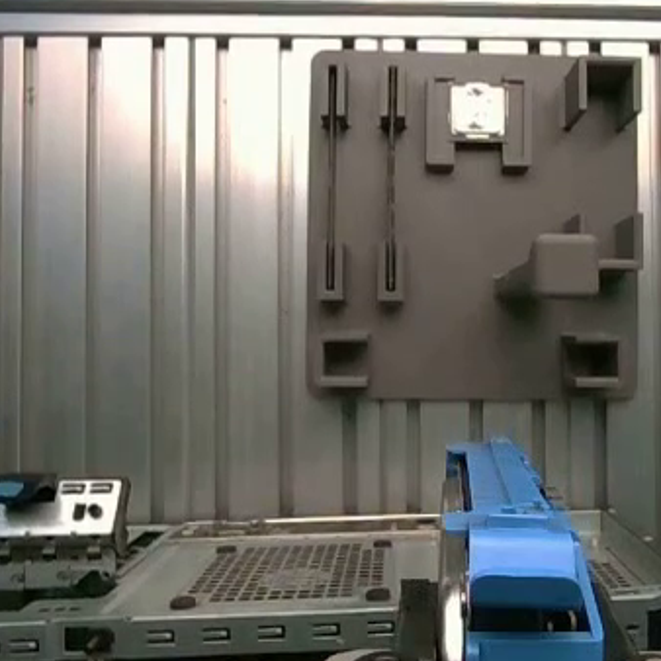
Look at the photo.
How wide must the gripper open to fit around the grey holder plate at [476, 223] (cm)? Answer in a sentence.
The span of the grey holder plate at [476, 223] from edge to edge is 20.3 cm.
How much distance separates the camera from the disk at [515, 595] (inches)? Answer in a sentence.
Relative to the camera, the disk at [515, 595] sits at a depth of 4.4 in.
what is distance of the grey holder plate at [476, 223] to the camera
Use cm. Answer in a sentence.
Along the camera's viewing axis, the grey holder plate at [476, 223] is 48.5 cm out.
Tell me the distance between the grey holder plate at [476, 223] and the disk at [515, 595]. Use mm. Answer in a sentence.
Measured in 3D, the distance from the grey holder plate at [476, 223] to the disk at [515, 595] is 386 mm.
